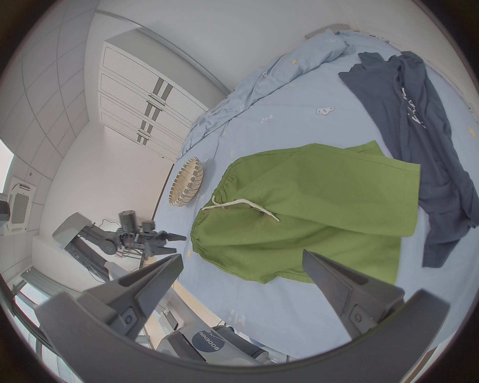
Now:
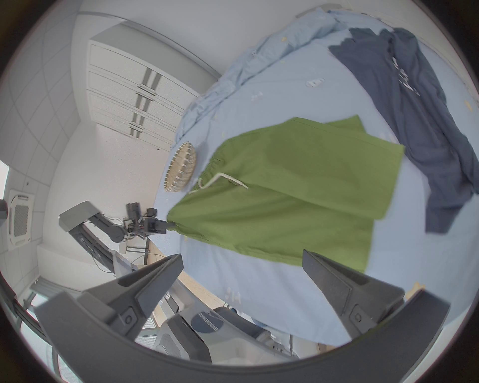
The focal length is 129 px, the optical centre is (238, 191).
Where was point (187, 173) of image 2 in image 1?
[193, 189]
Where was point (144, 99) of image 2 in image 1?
[153, 108]
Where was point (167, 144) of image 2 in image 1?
[173, 154]
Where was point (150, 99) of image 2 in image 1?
[159, 109]
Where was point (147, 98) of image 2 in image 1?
[157, 107]
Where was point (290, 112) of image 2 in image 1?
[301, 140]
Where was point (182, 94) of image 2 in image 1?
[192, 107]
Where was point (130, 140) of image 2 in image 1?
[137, 147]
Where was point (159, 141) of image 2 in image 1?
[165, 150]
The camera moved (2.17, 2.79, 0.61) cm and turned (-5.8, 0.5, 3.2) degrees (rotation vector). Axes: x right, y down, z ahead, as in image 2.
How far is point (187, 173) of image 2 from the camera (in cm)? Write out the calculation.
Match in image 1: (193, 189)
Lens distortion: small
Without the rotation = (193, 189) rotated by (5.8, -0.5, -3.2) degrees = (191, 178)
Disparity in y = 178 − 173 = 5 px, too small to triangulate
Estimated depth ≈ 53.6 cm
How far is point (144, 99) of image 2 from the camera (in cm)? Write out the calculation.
Match in image 1: (153, 108)
Lens distortion: too large to triangulate
Estimated depth ≈ 113.1 cm
